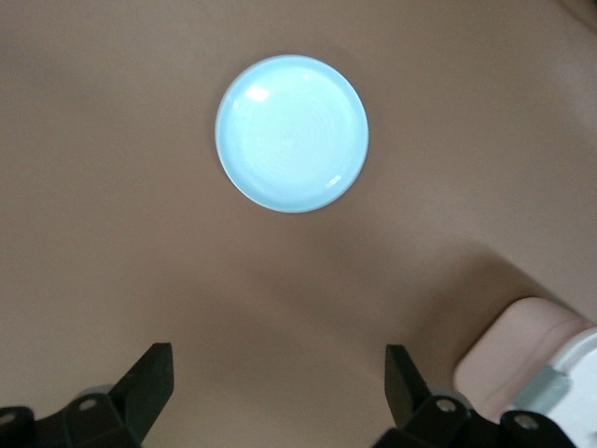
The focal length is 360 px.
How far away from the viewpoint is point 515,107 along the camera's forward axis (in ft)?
1.542

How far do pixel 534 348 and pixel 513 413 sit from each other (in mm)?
428

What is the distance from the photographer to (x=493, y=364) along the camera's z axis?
19.34 inches

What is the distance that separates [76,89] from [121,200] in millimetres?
140

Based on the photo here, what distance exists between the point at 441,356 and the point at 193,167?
46.1cm

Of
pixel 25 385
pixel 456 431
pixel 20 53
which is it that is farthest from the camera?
pixel 25 385

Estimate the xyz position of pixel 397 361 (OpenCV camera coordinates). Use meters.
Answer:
(0.036, 0.050, 0.134)

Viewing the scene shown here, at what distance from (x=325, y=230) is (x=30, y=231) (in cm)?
38.5

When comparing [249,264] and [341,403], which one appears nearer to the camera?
[249,264]

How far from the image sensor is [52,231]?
0.467 m

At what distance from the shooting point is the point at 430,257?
0.516m

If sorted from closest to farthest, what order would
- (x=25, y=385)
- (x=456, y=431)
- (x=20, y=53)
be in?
(x=456, y=431) < (x=20, y=53) < (x=25, y=385)

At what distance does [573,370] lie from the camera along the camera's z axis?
395 mm

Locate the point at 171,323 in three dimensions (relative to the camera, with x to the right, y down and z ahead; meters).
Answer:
(-0.185, 0.135, 0.512)

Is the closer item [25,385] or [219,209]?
[219,209]

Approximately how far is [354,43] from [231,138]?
0.618 ft

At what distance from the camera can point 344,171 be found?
1.522ft

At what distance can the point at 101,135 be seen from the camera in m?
0.442

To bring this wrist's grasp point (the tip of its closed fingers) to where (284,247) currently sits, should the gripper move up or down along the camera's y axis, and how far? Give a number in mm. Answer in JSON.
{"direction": "up", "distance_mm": 35}

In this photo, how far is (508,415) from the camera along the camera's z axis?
10.0 cm

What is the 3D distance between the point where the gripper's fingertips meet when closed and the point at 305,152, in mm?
336

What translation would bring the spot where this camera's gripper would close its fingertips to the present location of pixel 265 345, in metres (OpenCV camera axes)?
(-0.043, 0.111, 0.367)

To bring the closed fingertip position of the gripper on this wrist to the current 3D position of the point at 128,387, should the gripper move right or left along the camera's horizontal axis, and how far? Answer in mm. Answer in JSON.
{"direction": "left", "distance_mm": 46}

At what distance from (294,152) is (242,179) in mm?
73

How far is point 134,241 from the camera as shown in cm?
47.8

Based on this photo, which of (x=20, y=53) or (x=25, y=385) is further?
(x=25, y=385)

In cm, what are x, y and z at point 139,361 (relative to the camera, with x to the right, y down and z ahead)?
(-5.9, 4.9, 13.2)
